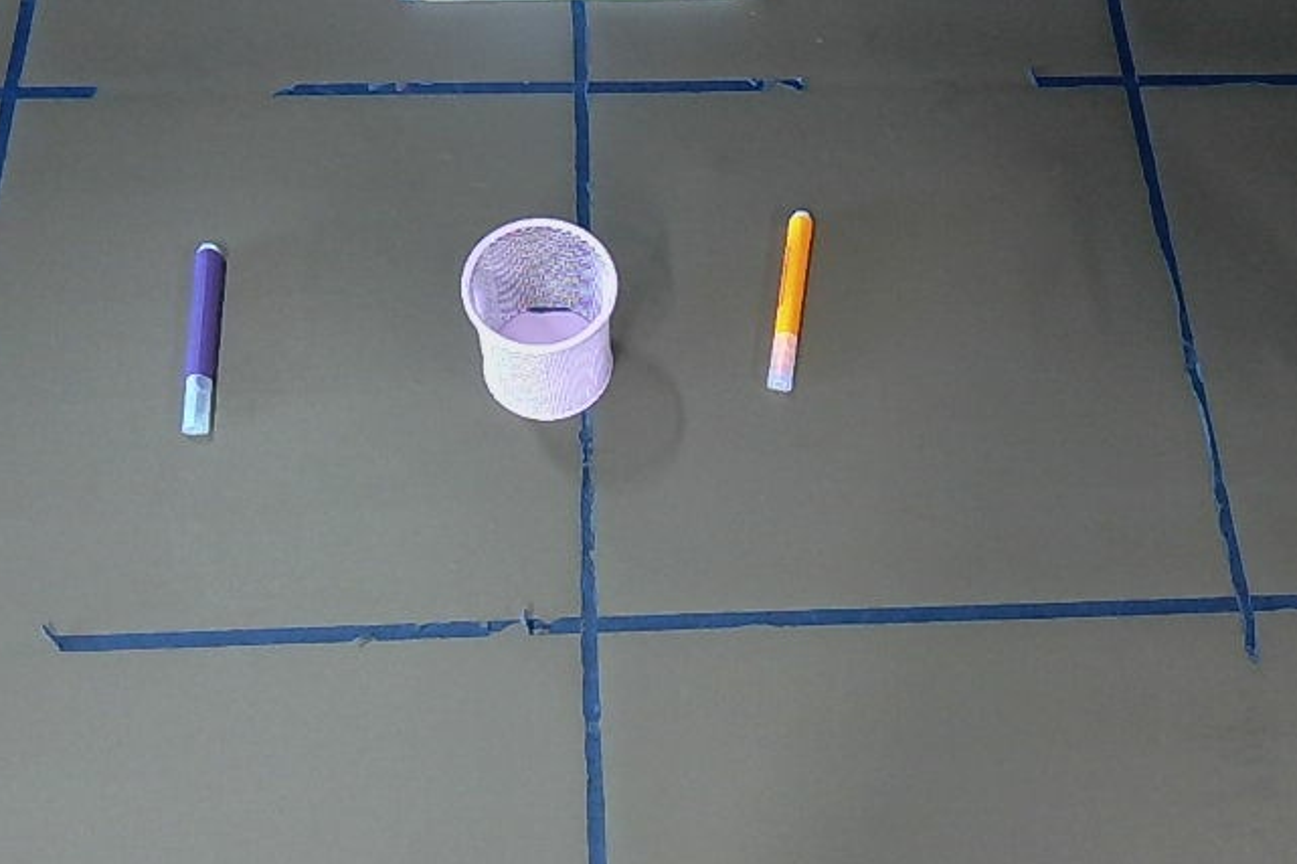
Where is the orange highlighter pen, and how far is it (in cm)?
(798, 237), 94.5 cm
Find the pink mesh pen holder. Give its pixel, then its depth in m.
(539, 292), 0.911 m
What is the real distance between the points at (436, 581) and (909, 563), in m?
0.289
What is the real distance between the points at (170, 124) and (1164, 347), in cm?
69.6
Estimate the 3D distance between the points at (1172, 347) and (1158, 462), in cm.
8.8
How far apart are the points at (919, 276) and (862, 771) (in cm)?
34.1
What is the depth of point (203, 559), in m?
0.843
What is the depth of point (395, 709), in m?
0.812
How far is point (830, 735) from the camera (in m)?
0.815
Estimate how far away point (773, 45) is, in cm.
102.0
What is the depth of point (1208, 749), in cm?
82.0
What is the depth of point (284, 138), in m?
0.970
